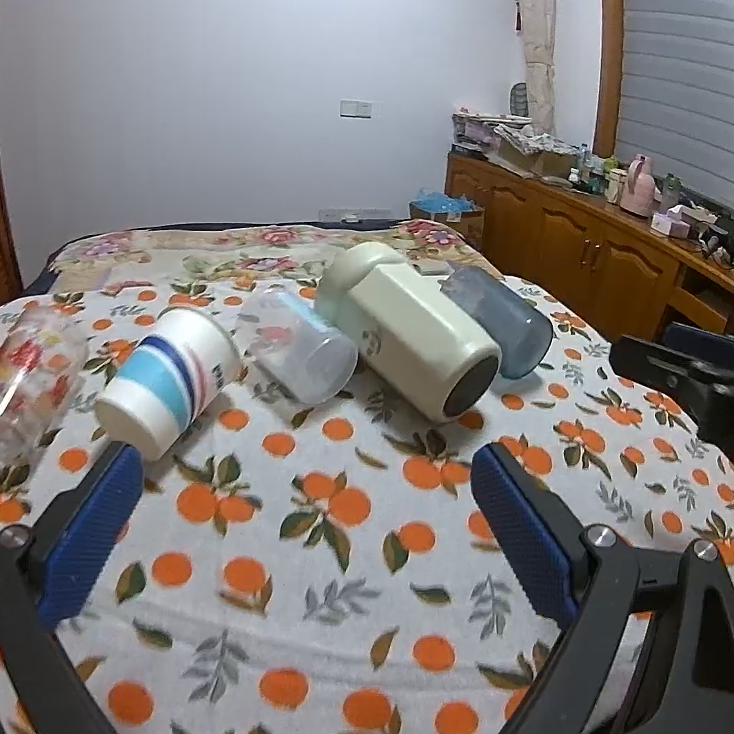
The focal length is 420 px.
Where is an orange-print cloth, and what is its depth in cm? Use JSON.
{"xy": [306, 590], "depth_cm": 17.8}
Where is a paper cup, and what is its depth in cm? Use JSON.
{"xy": [180, 366], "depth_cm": 24.0}
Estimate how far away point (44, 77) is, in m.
1.54
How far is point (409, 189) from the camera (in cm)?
232.6
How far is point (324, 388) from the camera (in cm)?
29.6
